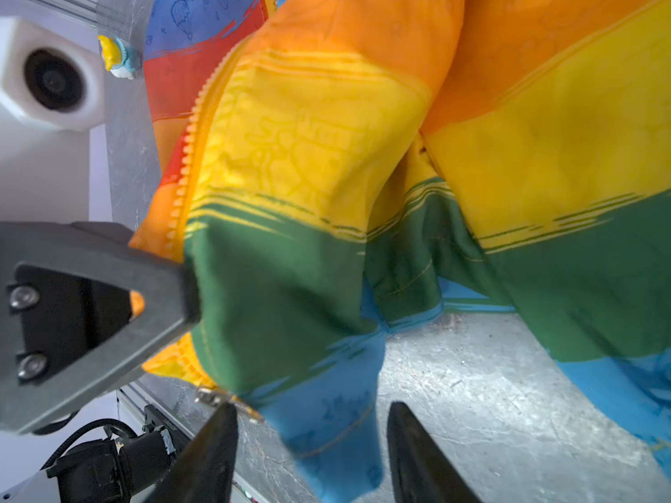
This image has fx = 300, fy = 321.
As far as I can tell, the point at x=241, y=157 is 8.7 cm from the camera.
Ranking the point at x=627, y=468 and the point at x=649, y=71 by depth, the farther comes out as the point at x=627, y=468.
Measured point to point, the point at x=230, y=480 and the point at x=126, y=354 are 4.6 cm apart.
